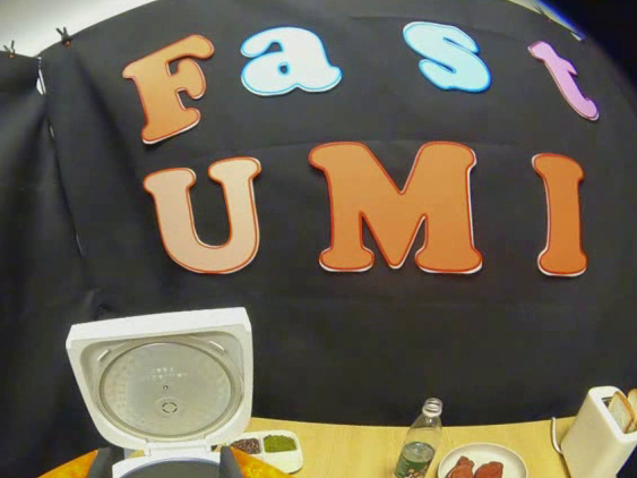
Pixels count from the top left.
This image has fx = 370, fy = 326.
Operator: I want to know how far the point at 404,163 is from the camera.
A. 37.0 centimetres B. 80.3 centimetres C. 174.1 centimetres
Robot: B
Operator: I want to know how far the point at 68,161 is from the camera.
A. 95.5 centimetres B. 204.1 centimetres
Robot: A
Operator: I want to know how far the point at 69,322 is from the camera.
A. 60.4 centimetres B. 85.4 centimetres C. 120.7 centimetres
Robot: B
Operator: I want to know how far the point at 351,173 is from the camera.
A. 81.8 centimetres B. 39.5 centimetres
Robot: A
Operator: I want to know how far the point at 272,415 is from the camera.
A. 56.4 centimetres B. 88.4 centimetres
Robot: B
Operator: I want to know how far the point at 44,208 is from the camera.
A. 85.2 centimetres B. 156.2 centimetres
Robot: A
